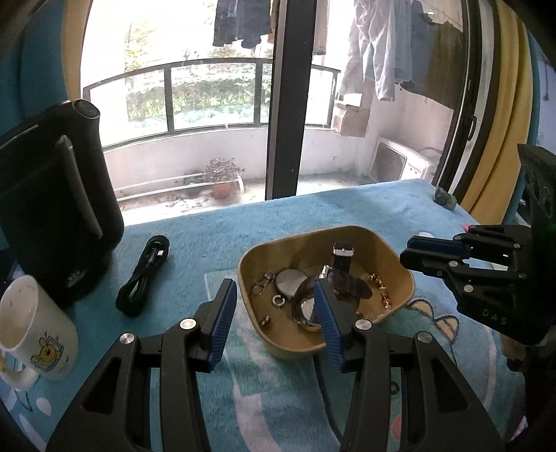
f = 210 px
Guess how far the black-strapped watch at (342, 259) is from the lens.
Options: 783 millimetres | 76 millimetres | 359 millimetres | 165 millimetres
165 millimetres
Can you see whether pixel (307, 223) or the round silver disc at (290, 282) is farther from the camera?
Options: pixel (307, 223) | the round silver disc at (290, 282)
pixel (307, 223)
For my depth test, please say which of pixel (157, 285) and pixel (344, 90) is the farther object.
Options: pixel (157, 285) | pixel (344, 90)
pixel (344, 90)
Pixel (327, 172): how much farther than pixel (382, 231)?
Options: 716 millimetres | 1781 millimetres | 1130 millimetres
1781 millimetres
What is the depth value of pixel (226, 73)?
Options: 1311 millimetres | 2848 millimetres | 6188 millimetres | 13446 millimetres
1311 millimetres
If I'm looking through this camera, how far away is pixel (176, 135)?
Options: 2303 millimetres | 1429 millimetres
1429 millimetres
